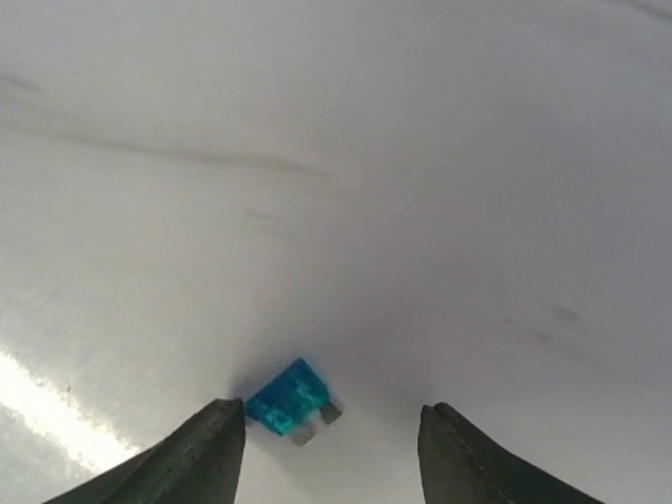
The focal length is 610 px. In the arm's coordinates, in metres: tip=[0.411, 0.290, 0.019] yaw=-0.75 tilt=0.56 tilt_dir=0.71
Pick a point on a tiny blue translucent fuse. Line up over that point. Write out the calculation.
Tiny blue translucent fuse: pixel (288, 403)
Where the gripper would land: (318, 408)
Offset right in the picture ≈ -0.007 m
Offset up in the picture ≈ 0.002 m
Picture right, in the arm's axes = (cos(yaw), sin(yaw)) = (cos(-0.75), sin(-0.75)) = (0.732, -0.682)
Picture up, in the arm's axes = (-sin(yaw), cos(yaw)) = (0.682, 0.732)
Move = offset right × picture right + offset up × picture up = -0.007 × (0.732, -0.682) + 0.002 × (0.682, 0.732) = (-0.004, 0.006) m
Target = tip + move = (0.411, 0.290) + (-0.004, 0.006) = (0.407, 0.296) m
Distance to move = √((-0.004)² + 0.006²) = 0.007 m
Lined up already (within 0.02 m)? 0.007 < 0.02, so yes
